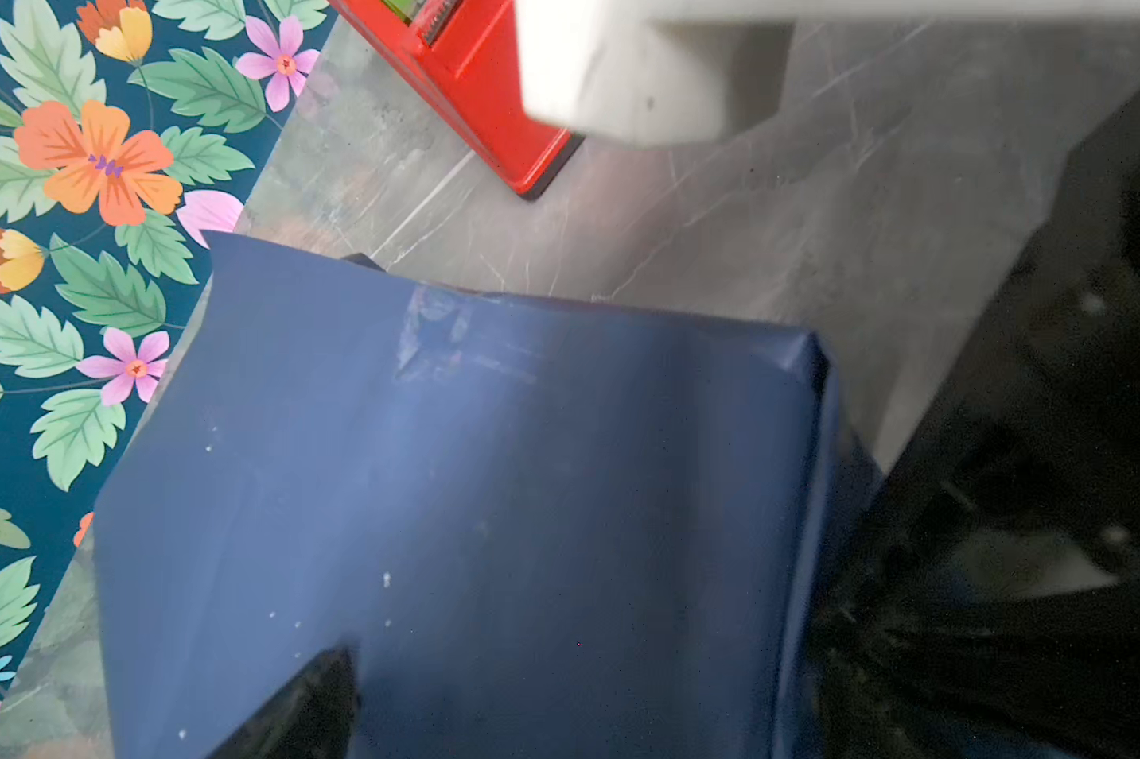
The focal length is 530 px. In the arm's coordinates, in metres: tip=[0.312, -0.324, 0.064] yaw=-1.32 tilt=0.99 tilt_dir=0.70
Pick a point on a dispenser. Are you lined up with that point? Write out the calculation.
Dispenser: pixel (468, 45)
Going straight down, the gripper lands at: (704, 662)
Gap right in the image: about -0.041 m
Gap up in the image: about 0.171 m
Image right, in the arm's axes = (cos(yaw), sin(yaw)) = (cos(-1.32), sin(-1.32)) = (0.248, -0.969)
Image up, in the arm's axes = (-sin(yaw), cos(yaw)) = (0.969, 0.248)
Move = gap right * image right + gap up * image up = -0.041 * (0.248, -0.969) + 0.171 * (0.969, 0.248) = (0.156, 0.082) m
Target = tip + move = (0.312, -0.324) + (0.156, 0.082) = (0.468, -0.242) m
Length of the move = sqrt(0.156^2 + 0.082^2) = 0.176 m
Lined up (within 0.02 m)? 0.176 >= 0.02, so no
